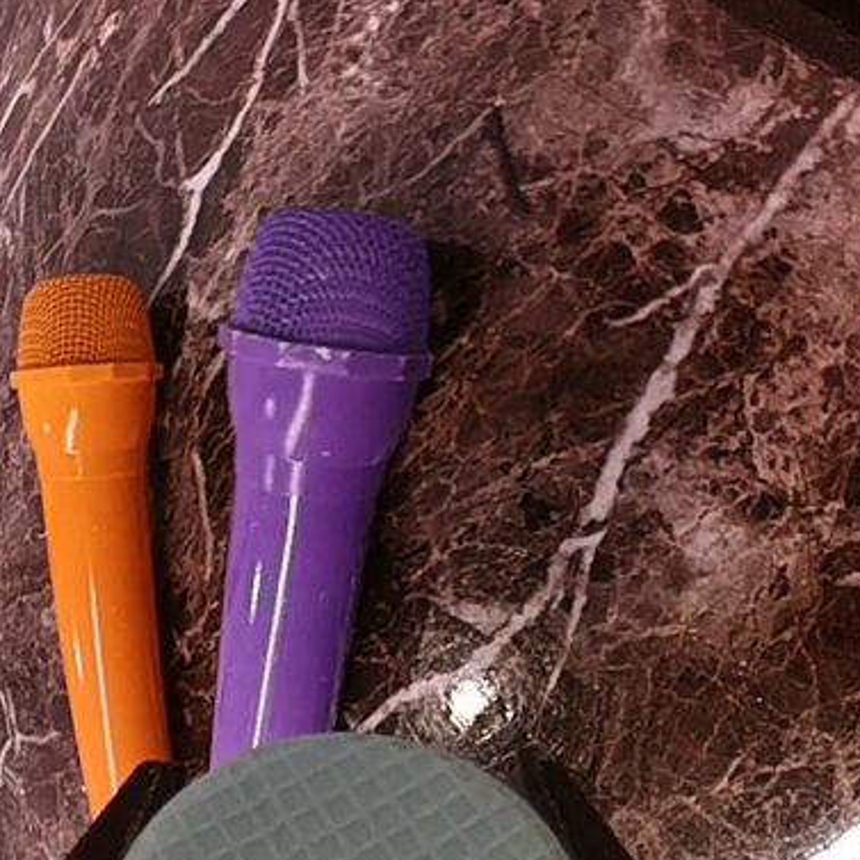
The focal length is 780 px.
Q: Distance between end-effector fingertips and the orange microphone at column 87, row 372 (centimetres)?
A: The separation between the fingertips and the orange microphone at column 87, row 372 measures 16.2cm.
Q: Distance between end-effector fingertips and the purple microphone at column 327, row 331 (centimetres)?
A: The separation between the fingertips and the purple microphone at column 327, row 331 measures 9.5cm.
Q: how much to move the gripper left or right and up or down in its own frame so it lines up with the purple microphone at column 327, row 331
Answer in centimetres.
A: To center the purple microphone at column 327, row 331 on the tool axis, the gripper moves 0.4cm left and 3.1cm up.
